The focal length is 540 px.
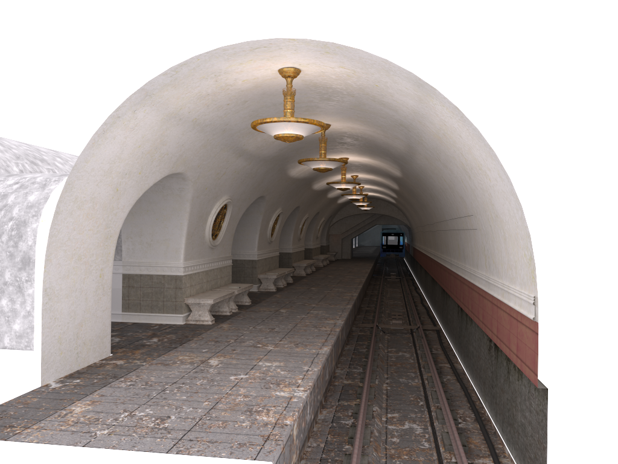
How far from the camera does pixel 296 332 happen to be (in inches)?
390

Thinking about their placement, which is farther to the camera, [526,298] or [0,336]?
[0,336]

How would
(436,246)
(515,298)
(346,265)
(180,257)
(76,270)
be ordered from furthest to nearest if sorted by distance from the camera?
(346,265)
(436,246)
(180,257)
(76,270)
(515,298)

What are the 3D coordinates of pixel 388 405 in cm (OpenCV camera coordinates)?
(139, 303, 937)

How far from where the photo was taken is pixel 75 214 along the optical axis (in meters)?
6.75

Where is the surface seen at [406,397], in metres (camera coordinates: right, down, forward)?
(1.79, 3.03, 9.83)

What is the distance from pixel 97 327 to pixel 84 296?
0.59 m

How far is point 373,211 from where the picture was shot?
34473 millimetres

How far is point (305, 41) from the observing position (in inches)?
235

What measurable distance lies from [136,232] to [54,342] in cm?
439

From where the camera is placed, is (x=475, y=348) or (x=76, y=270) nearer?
(x=76, y=270)

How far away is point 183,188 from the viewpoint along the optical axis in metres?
9.97

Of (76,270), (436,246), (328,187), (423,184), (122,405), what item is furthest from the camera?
(328,187)

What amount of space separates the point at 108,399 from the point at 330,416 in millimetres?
3712

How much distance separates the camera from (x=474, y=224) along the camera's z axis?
8.94 m

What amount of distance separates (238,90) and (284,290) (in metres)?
10.1

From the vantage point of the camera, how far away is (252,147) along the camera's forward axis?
10900mm

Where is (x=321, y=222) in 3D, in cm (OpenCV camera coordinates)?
(68, -52, 2960)

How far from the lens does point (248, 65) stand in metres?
6.76

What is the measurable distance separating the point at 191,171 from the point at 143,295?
116 inches

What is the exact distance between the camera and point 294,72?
23.0 feet

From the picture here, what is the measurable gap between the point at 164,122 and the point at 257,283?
32.2 ft

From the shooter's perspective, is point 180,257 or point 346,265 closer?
point 180,257
